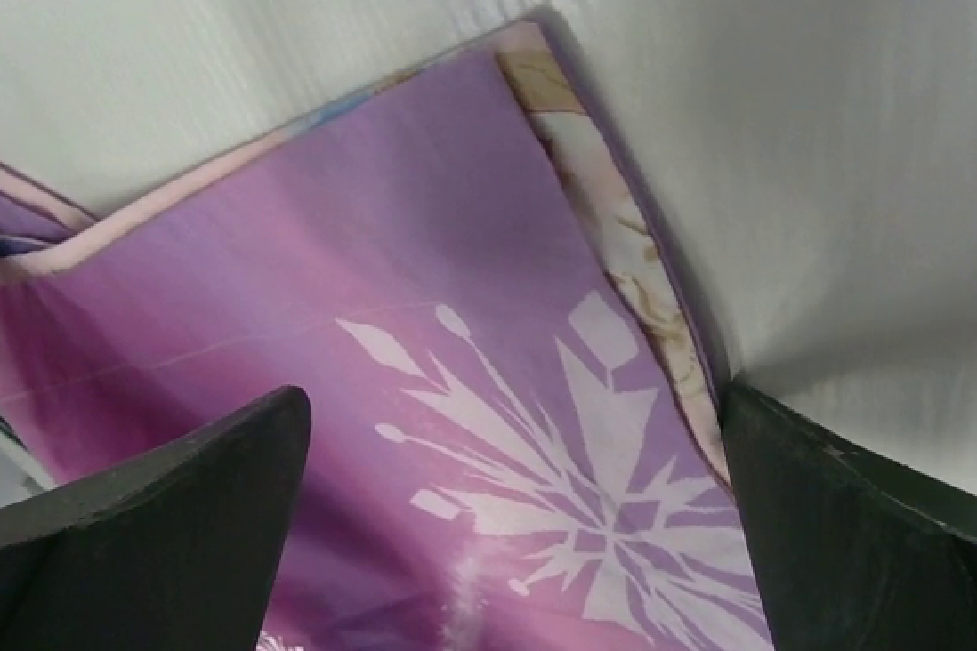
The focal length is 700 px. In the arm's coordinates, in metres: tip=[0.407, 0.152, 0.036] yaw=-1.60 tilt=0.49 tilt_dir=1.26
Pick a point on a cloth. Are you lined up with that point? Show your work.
Cloth: pixel (518, 548)
Where the gripper would land: (549, 344)
Gap right in the picture ≈ -0.011 m
Gap up in the picture ≈ -0.112 m
Picture right, in the arm's axes = (cos(yaw), sin(yaw)) = (cos(-1.60), sin(-1.60)) = (-0.029, -1.000)
Picture up, in the arm's axes = (-sin(yaw), cos(yaw)) = (1.000, -0.029)
Move = gap right × picture right + gap up × picture up = -0.011 × (-0.029, -1.000) + (-0.112) × (1.000, -0.029) = (-0.112, 0.014) m
Target = tip + move = (0.407, 0.152) + (-0.112, 0.014) = (0.295, 0.166) m
Distance to move = √((-0.112)² + 0.014²) = 0.113 m
Lined up (within 0.02 m)? 0.113 ≥ 0.02, so no
